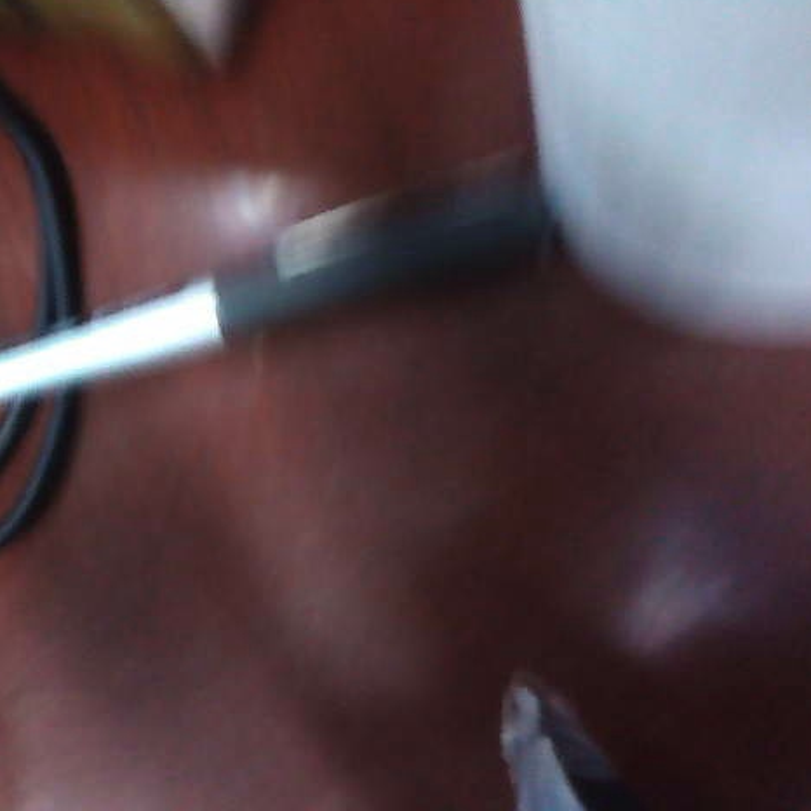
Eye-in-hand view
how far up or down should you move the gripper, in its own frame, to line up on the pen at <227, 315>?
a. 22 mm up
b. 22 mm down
a
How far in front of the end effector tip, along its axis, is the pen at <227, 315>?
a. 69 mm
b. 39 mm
a
